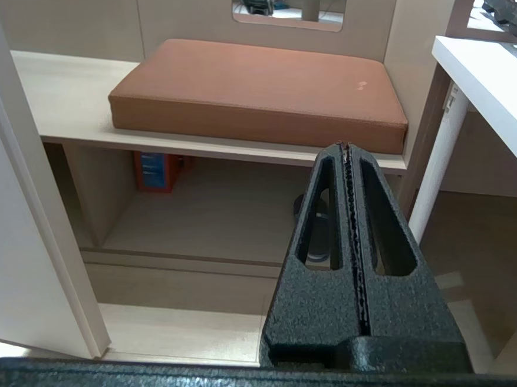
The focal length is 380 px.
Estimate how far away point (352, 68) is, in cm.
108.9
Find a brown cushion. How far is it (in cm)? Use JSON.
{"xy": [223, 90], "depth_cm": 88.5}
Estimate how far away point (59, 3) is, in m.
1.108
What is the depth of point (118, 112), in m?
0.840
